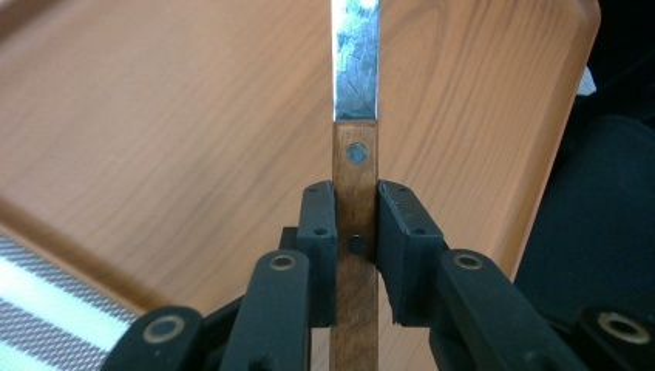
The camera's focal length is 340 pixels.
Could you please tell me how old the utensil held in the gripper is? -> I'm sorry, but I can't tell its age from the photo.
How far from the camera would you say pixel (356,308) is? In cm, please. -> 9.5
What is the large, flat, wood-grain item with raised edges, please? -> A tray
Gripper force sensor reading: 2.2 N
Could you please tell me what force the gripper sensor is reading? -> The gripper force sensor reads 2.2 N.
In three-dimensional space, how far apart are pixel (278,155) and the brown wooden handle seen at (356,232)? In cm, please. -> 9.1
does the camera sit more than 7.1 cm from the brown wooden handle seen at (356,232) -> Yes.
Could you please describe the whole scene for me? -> A black two-fingered gripper is holding a utensil by its brown wooden handle, with a shiny metal part extending away from it. Behind it is a broad wood-grain surface with a raised rim. A grey textured area with bright light on it shows at the lower left, and the right side is dark.
